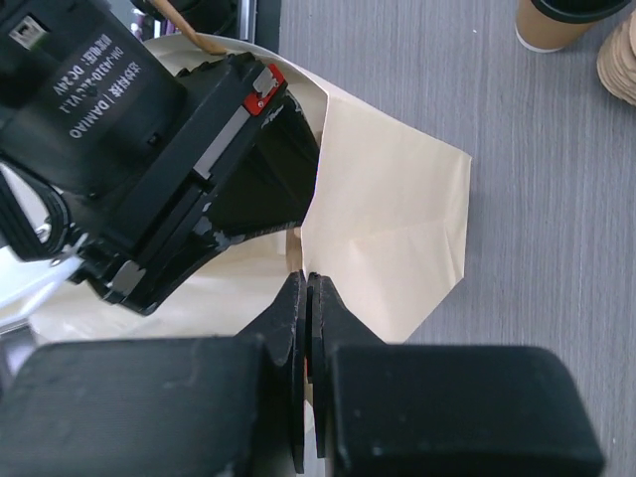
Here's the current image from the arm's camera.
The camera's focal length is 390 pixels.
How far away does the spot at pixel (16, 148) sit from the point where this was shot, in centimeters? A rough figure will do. 11 cm
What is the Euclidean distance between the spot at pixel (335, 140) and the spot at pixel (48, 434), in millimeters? 130 mm
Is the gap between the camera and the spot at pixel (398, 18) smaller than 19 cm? No
